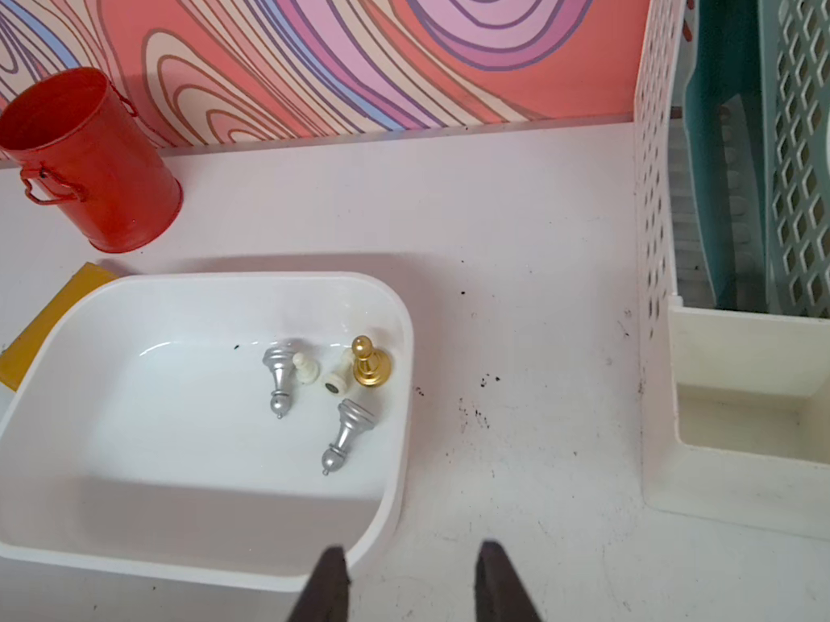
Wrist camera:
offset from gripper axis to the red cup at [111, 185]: 25.2 cm to the left; 5.8 cm down
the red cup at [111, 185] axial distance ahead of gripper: 36.0 cm
